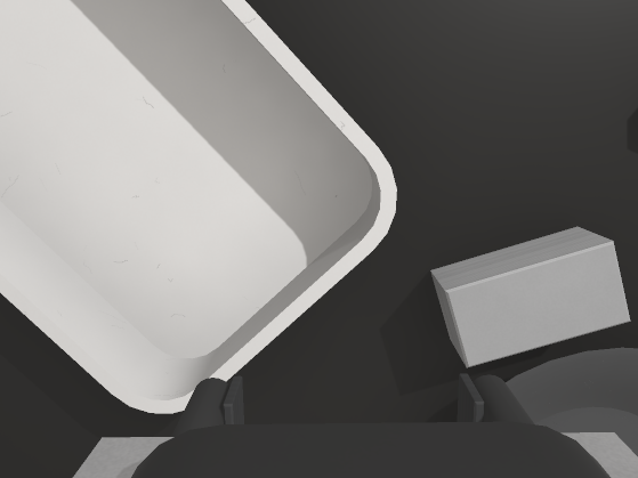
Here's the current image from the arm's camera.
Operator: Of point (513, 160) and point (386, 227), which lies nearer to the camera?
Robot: Point (386, 227)
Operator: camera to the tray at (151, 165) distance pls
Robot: 0.201 m
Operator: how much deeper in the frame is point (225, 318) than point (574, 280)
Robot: 0.032 m
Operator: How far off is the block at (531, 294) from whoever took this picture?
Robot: 0.183 m
